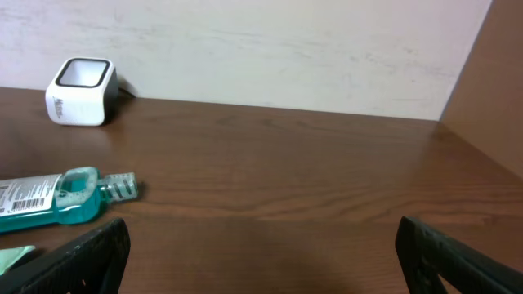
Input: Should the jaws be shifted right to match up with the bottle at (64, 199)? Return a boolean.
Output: false
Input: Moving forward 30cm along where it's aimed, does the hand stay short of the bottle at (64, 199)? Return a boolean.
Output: false
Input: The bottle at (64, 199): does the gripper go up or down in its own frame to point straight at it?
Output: down
